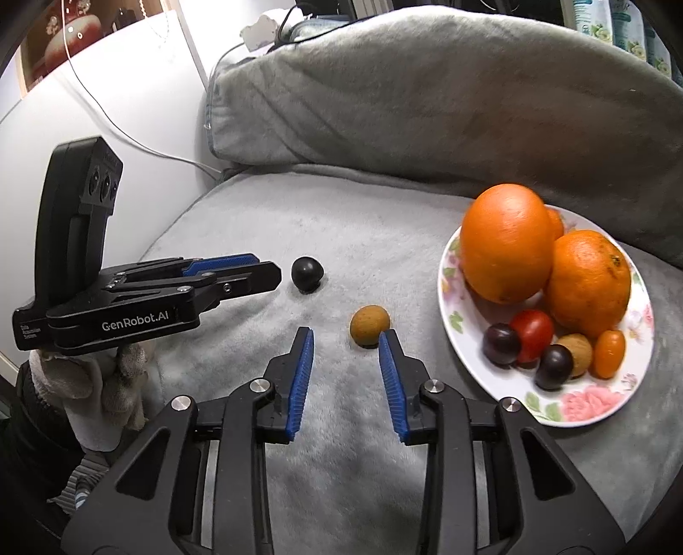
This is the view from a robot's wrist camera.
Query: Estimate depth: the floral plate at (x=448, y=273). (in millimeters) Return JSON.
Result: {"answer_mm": 163}
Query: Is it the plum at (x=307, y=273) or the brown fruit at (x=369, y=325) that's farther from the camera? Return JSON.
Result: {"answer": "plum"}
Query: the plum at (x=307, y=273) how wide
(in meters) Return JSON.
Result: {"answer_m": 0.028}
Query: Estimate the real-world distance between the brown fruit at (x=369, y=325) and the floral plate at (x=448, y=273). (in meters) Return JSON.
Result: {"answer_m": 0.062}
